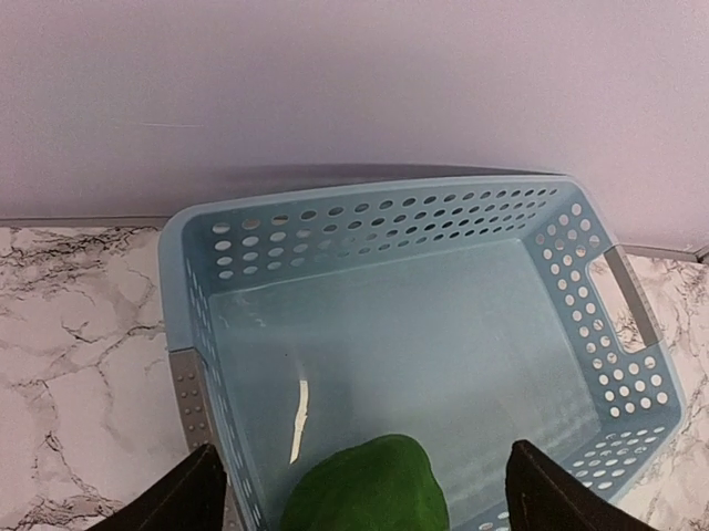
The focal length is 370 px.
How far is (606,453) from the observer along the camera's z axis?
207mm

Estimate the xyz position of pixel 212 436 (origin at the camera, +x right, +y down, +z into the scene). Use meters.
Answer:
(-0.054, 0.060, 0.120)

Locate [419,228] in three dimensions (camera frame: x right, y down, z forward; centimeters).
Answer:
(3.8, -2.9, 24.2)

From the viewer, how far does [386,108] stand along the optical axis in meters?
0.198

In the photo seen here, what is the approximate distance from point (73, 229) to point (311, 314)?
18.9cm

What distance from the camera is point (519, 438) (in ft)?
0.773

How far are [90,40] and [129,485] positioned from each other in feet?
0.776

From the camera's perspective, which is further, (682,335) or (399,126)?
(682,335)

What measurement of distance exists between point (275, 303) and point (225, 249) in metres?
0.058

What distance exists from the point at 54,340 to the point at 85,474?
86 millimetres

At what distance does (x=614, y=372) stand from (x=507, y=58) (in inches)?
9.50

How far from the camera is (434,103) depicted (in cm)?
19.8

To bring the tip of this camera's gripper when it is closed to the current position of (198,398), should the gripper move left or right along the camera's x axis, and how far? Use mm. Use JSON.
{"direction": "left", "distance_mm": 61}

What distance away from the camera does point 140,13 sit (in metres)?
0.121

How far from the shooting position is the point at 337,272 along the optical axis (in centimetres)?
25.4

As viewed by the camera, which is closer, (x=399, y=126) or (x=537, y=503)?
(x=537, y=503)

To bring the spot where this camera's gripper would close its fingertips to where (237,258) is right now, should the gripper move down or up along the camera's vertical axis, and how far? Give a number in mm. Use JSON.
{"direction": "up", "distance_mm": 61}

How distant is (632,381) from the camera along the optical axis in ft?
0.749

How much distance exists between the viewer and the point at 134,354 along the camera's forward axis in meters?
0.196

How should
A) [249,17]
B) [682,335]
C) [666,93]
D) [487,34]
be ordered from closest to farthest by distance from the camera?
1. [249,17]
2. [487,34]
3. [666,93]
4. [682,335]

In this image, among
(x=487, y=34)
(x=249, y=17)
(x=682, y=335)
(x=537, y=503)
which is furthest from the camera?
(x=682, y=335)

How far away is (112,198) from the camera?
0.223 m

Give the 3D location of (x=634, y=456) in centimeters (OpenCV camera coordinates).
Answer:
(17.6, 11.9, 17.7)

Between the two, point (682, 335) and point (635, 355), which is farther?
point (682, 335)

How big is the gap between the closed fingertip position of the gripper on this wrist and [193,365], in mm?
76

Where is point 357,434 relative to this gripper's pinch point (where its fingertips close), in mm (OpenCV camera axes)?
(-3, 44, 118)

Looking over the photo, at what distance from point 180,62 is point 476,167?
0.657ft
